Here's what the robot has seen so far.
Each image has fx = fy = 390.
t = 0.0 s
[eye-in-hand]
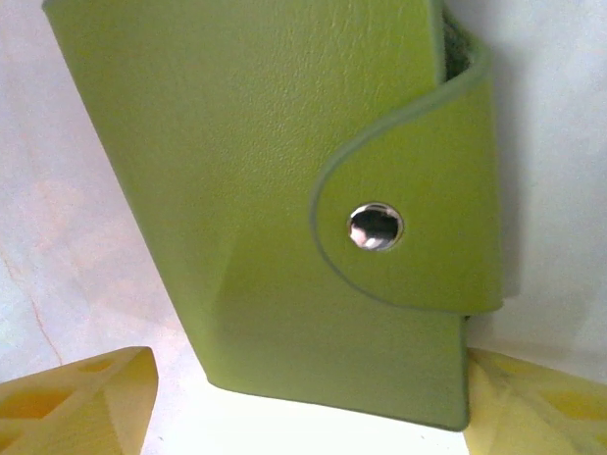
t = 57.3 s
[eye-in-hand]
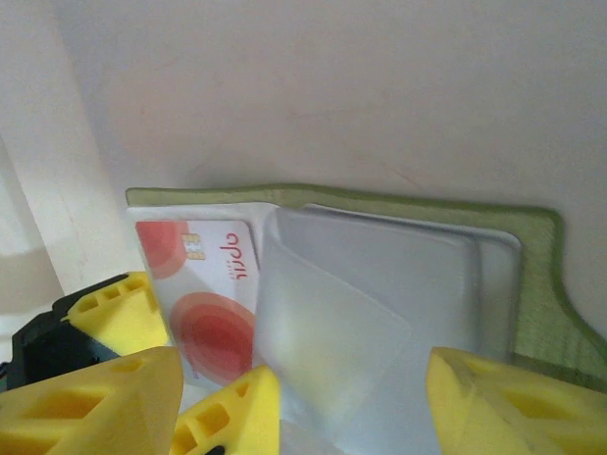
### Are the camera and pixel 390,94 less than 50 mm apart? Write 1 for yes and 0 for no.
0

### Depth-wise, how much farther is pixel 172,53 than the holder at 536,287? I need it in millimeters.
About 70 mm.

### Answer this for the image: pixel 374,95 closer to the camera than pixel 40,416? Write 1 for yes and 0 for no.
0

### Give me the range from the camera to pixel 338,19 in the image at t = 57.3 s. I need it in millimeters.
About 101 mm.

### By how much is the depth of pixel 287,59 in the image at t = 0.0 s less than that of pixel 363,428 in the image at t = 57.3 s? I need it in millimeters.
84 mm.

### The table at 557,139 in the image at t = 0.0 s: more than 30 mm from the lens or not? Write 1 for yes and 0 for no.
1

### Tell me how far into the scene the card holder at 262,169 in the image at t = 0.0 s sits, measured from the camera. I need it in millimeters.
About 74 mm.

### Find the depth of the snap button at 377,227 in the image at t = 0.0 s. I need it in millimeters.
About 70 mm.

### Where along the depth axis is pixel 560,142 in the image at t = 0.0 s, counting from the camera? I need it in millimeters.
About 71 mm.

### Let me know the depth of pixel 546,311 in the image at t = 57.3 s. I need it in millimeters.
About 89 mm.

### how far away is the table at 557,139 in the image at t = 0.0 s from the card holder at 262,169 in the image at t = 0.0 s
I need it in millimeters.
About 55 mm.

